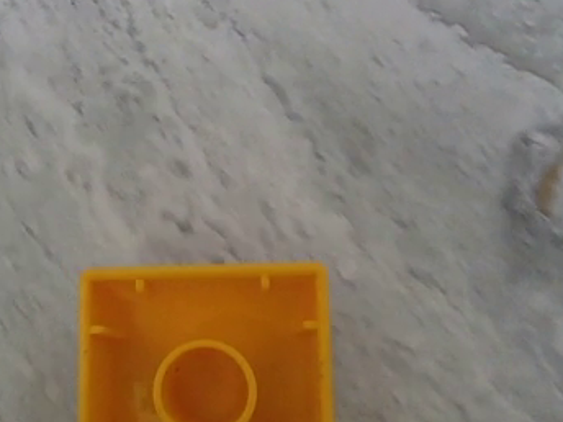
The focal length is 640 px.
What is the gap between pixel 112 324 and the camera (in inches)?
3.32

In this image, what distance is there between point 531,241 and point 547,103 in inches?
0.95

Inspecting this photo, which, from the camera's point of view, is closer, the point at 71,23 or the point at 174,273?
the point at 174,273

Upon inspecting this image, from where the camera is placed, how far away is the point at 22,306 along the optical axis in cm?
10.1

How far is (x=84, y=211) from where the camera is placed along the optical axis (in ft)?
0.346

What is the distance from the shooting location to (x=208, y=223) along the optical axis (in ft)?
0.348

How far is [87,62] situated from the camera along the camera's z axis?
112mm

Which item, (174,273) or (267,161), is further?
(267,161)

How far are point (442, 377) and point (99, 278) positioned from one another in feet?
0.184

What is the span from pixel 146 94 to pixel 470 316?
0.066 meters

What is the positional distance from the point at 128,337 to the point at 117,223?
0.086 feet

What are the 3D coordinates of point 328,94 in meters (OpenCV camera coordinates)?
(0.008, -0.020, 0.113)

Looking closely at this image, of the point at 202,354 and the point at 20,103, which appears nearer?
the point at 202,354

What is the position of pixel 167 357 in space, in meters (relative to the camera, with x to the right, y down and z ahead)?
(-0.014, 0.018, 0.077)

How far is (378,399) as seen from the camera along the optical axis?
0.330 ft

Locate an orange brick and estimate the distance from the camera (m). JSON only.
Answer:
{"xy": [202, 352], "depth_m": 0.082}

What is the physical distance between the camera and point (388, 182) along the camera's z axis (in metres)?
0.110

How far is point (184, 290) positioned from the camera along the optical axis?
0.283ft
